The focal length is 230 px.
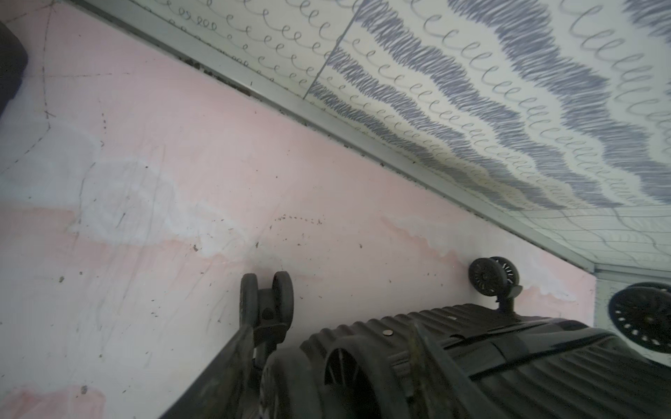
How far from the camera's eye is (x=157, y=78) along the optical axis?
0.723ft

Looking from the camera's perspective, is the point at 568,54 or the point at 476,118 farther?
the point at 476,118

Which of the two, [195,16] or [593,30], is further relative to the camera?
[195,16]

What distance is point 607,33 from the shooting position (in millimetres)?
146

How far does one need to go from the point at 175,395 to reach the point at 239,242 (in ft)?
0.447

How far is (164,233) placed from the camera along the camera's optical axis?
215mm

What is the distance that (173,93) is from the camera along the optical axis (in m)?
0.225

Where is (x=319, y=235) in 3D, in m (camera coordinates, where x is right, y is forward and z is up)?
(-0.015, 0.277, -0.033)

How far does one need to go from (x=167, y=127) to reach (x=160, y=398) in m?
0.229

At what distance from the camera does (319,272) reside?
0.274 m

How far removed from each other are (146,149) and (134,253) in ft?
0.287

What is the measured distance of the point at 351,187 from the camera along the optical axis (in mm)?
299

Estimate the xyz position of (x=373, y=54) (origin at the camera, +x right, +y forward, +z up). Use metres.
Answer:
(0.036, 0.205, 0.123)

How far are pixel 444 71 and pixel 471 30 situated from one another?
0.037 metres

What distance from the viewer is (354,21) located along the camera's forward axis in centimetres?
18.3

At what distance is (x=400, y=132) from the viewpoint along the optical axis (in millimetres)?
299
